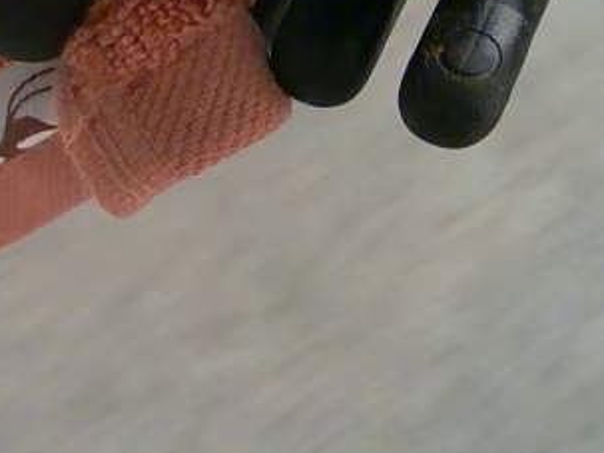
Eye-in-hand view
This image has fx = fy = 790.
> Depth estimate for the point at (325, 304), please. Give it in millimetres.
588 millimetres
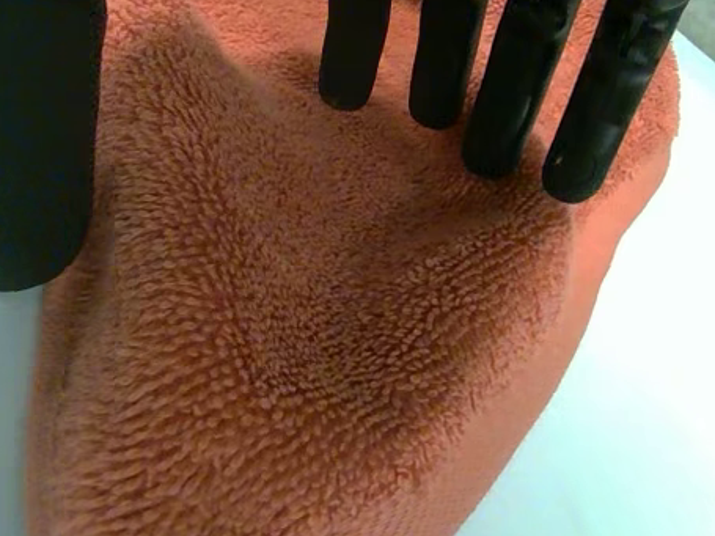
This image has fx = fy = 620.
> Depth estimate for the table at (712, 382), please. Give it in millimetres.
299 millimetres
